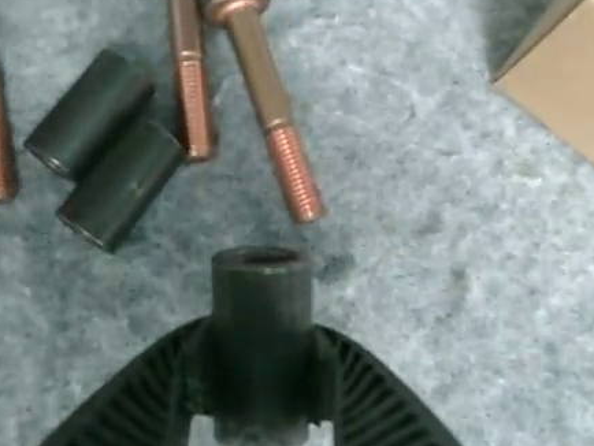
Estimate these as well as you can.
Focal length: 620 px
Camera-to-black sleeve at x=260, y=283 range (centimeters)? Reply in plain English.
The black sleeve at x=260, y=283 sits about 11.0 cm away.
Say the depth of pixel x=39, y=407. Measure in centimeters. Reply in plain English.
It's about 15.5 cm away.
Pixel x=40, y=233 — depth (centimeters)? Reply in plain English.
Pixel x=40, y=233 sits about 16.5 cm away.
